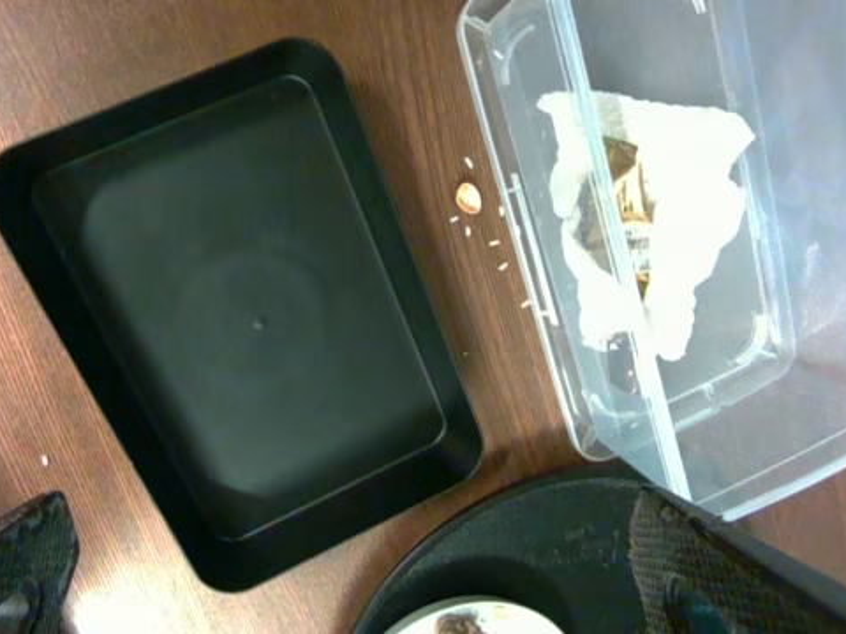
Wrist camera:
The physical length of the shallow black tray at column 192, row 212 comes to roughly 282 mm.
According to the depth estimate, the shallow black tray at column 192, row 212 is 329 mm from the camera.
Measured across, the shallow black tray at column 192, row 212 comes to 199 mm.
